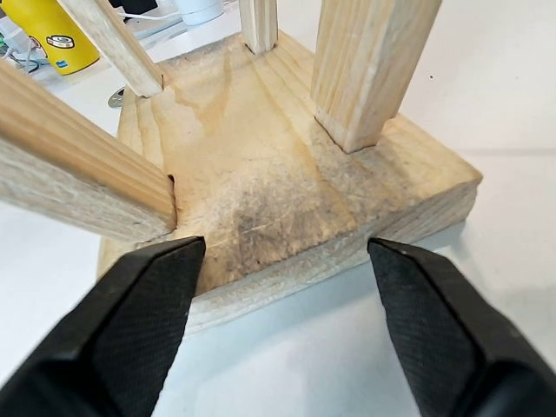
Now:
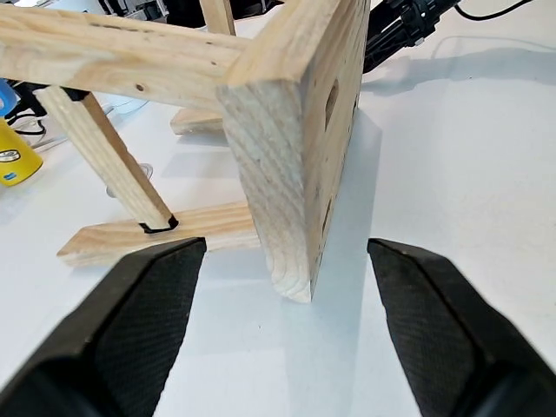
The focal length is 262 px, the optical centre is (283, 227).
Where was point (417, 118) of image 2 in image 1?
out of view
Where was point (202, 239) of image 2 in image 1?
on the gripper
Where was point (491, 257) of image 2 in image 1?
out of view
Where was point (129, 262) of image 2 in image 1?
on the gripper
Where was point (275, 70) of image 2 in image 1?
moved
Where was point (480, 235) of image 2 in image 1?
out of view
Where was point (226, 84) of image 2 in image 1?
moved
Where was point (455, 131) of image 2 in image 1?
out of view
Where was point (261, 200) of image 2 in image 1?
moved
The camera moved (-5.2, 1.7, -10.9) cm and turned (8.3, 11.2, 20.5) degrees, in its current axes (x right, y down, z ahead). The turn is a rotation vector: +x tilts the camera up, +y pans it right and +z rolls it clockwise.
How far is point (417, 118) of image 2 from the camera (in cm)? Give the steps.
In image 1: out of view, so can't triangulate
Depth ≈ 25.9 cm
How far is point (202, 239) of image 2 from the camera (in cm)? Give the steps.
In image 1: it moves with the camera, so can't triangulate
Depth ≈ 9.7 cm
